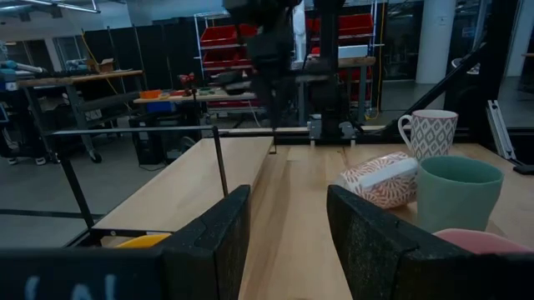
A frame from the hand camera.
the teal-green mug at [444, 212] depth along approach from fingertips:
18.7 centimeters.
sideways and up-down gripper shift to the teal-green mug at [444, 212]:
20.4 centimeters right, 12.5 centimeters down.
